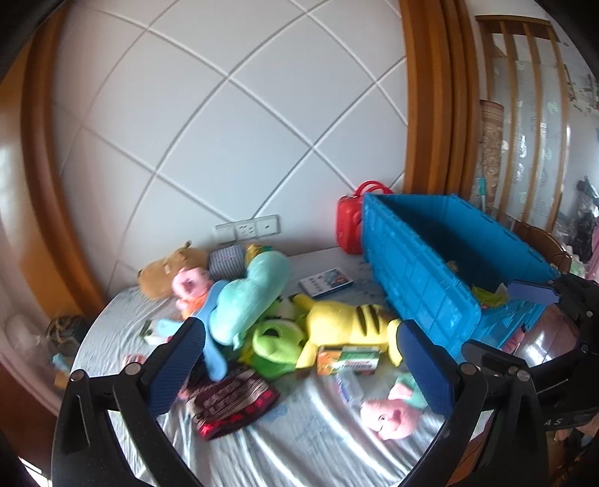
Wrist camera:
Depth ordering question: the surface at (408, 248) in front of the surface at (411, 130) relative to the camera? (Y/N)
Y
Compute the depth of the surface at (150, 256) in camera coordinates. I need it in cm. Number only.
82.8
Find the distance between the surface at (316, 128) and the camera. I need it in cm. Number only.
79.5
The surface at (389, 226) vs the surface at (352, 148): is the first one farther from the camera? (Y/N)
N
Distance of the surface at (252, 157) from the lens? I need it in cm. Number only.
78.3
